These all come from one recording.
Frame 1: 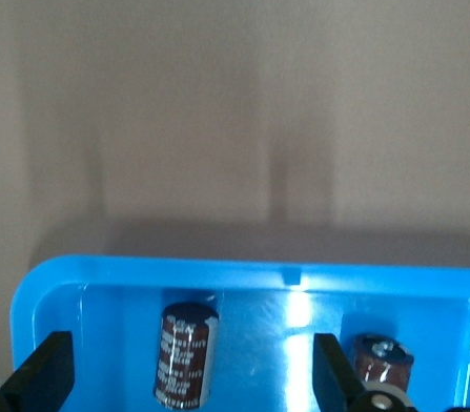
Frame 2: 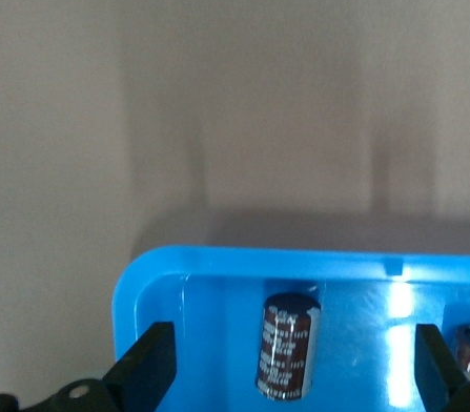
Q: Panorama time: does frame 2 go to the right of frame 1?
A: no
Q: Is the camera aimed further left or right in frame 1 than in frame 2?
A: right
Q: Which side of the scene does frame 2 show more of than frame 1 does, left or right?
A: left
